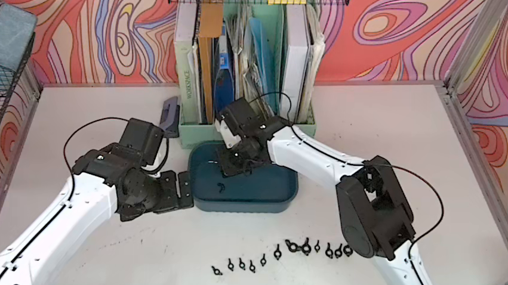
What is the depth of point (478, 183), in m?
1.029
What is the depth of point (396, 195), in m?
0.643
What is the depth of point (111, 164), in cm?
59.3
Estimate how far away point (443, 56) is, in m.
1.212
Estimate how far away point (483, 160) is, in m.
1.125
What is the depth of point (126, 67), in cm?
121.7
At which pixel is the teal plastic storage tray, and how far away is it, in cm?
(261, 186), 101.3 cm
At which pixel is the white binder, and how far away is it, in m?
(294, 65), 0.971 m
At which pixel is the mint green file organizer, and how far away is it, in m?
(226, 52), 0.982 m
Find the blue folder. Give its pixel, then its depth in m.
(224, 84), 0.978 m
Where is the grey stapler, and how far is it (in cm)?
(170, 124), 107.8 cm
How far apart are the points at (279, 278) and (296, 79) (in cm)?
43.3
